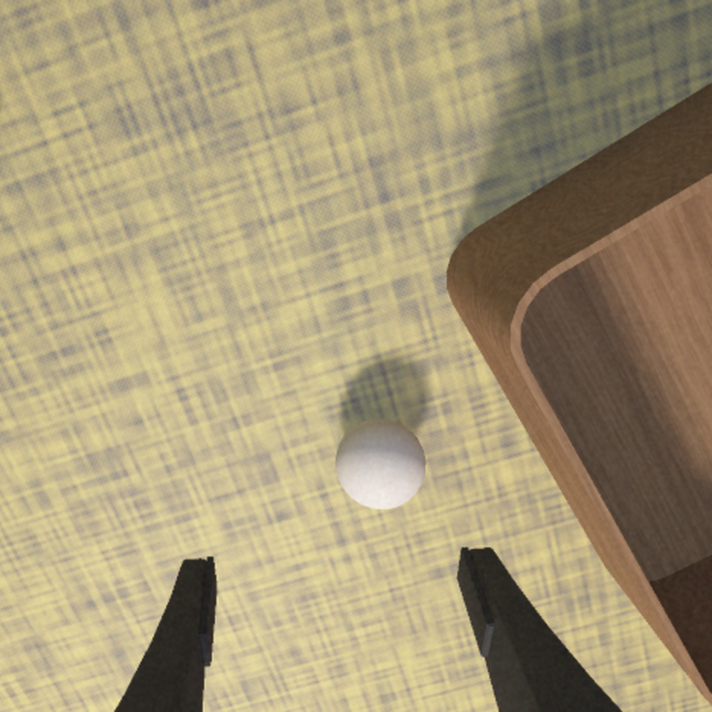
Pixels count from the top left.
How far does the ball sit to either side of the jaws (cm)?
right: 3.1 centimeters
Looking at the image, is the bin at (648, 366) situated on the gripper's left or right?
right
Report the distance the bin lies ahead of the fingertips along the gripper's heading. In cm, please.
14.7 centimeters
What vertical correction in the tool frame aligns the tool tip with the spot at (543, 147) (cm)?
up: 5.3 centimeters
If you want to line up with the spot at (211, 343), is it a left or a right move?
left
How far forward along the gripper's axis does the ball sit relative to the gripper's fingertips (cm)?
10.7 centimeters
